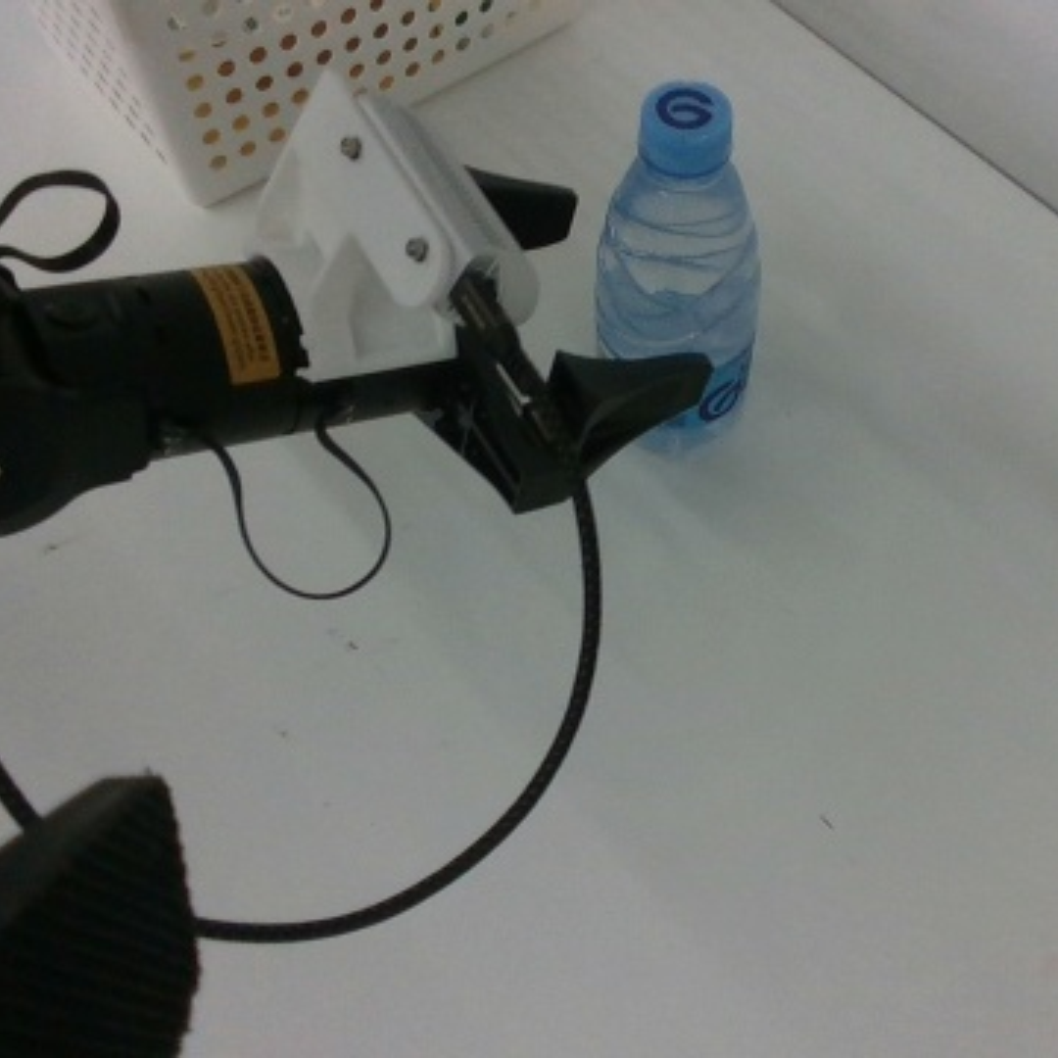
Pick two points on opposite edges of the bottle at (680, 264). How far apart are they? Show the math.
True span: about 6.3 cm
Edges: (595, 264), (759, 264)
Span in pixels = 759 - 595 = 164 px
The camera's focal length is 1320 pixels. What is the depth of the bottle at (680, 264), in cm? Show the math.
Distance = focal length * true span / span in pixels = 1320 * 6.3 / 164 = 50.7 cm
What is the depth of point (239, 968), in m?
0.45
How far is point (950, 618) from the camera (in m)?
0.53
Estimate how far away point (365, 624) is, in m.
0.52
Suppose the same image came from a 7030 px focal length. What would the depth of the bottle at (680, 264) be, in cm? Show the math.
Distance = focal length * true span / span in pixels = 7030 * 6.3 / 164 = 270.1 cm
